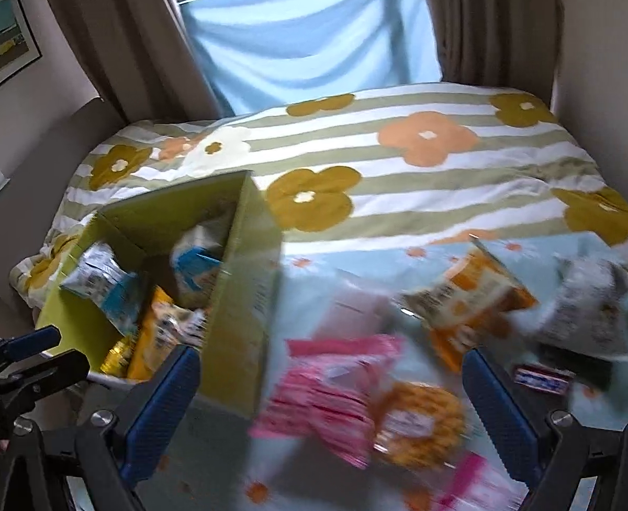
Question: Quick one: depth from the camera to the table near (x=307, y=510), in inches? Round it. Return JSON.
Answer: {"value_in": 9}

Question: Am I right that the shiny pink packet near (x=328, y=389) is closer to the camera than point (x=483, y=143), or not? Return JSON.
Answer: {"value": true}

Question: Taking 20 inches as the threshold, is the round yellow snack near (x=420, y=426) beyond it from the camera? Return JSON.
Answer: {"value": false}

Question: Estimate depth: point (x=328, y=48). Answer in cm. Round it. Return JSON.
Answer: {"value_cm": 123}

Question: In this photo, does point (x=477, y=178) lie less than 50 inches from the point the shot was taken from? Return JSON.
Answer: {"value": true}

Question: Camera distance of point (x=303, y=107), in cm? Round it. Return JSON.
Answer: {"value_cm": 112}

